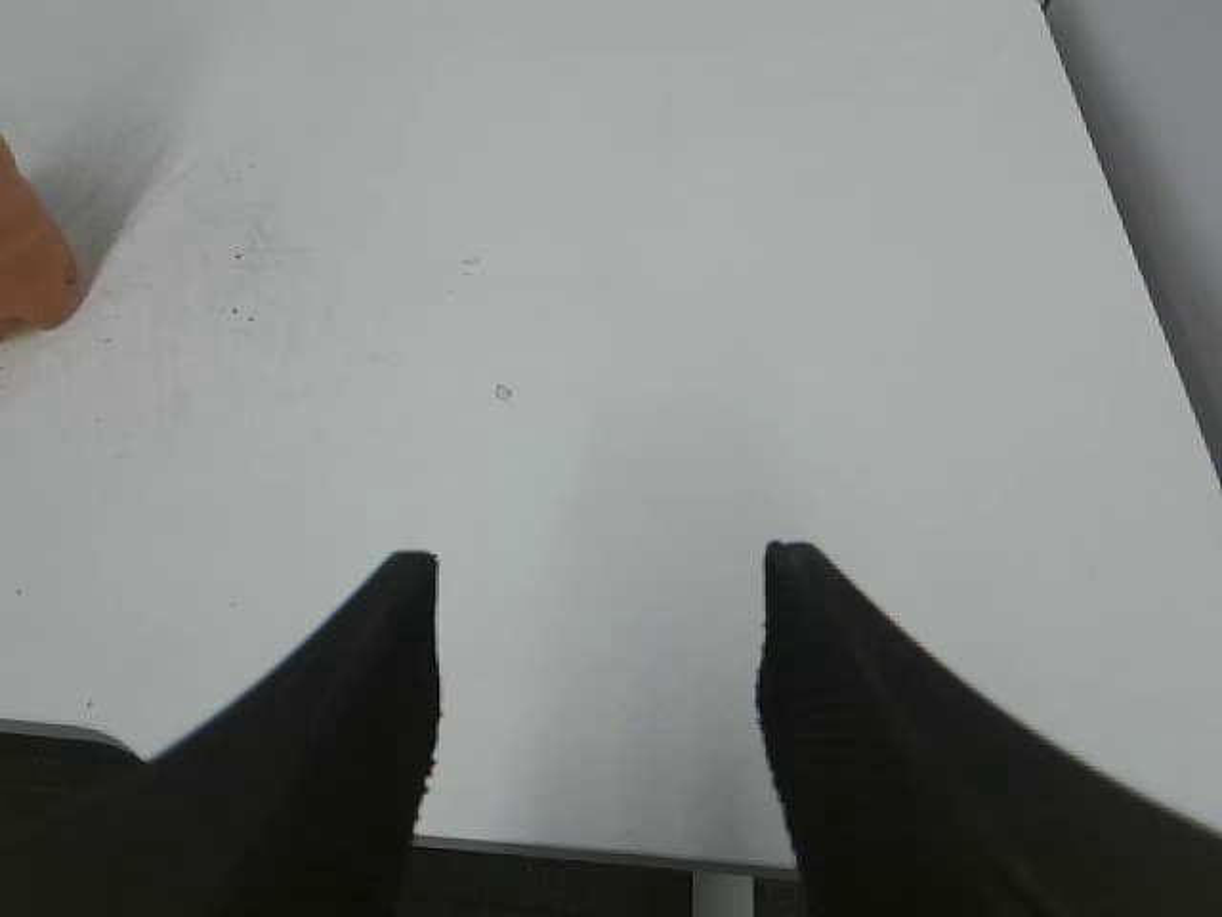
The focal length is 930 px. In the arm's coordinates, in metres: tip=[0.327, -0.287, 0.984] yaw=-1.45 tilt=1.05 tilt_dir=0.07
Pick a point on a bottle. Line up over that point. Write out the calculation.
Bottle: pixel (29, 258)
Where the gripper would land: (529, 909)
Gap right in the picture ≈ -0.224 m
Gap up in the picture ≈ 0.248 m
Picture right, in the arm's axes = (cos(yaw), sin(yaw)) = (cos(-1.45), sin(-1.45)) = (0.121, -0.993)
Picture up, in the arm's axes = (-sin(yaw), cos(yaw)) = (0.993, 0.121)
Move = gap right × picture right + gap up × picture up = -0.224 × (0.121, -0.993) + 0.248 × (0.993, 0.121) = (0.219, 0.252) m
Goal = tip + move = (0.327, -0.287) + (0.219, 0.252) = (0.546, -0.035) m
Length of the move = √(0.219² + 0.252²) = 0.334 m
Lined up before moving (within 0.02 m)? 0.334 ≥ 0.02, so no
